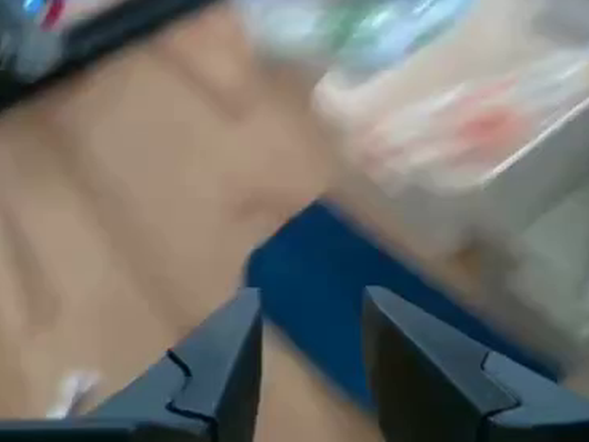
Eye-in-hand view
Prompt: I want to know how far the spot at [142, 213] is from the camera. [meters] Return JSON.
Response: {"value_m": 0.412}

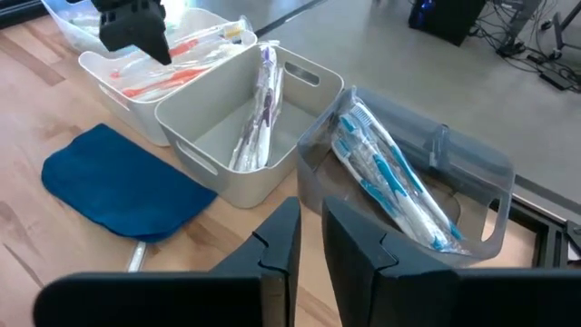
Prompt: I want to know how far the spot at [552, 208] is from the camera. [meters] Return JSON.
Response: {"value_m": 1.419}

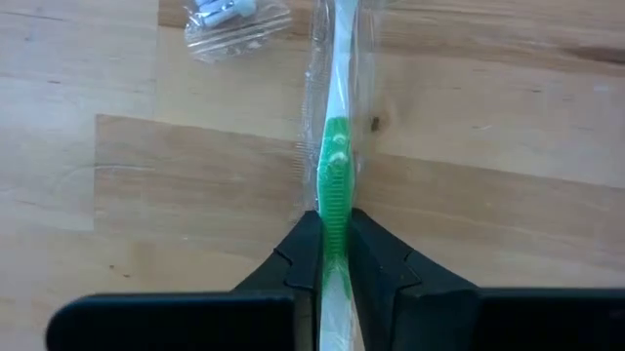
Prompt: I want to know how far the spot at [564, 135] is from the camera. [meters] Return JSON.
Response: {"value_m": 0.094}

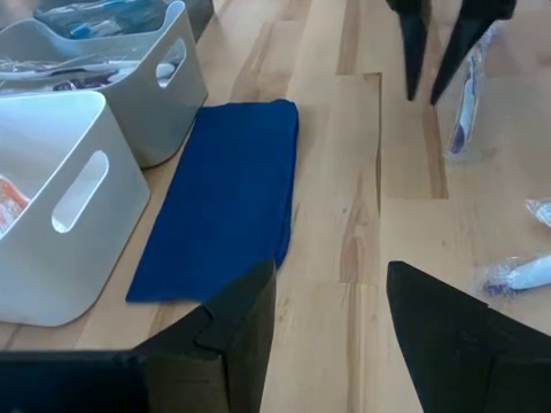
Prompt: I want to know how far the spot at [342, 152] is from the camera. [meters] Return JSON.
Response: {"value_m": 0.283}

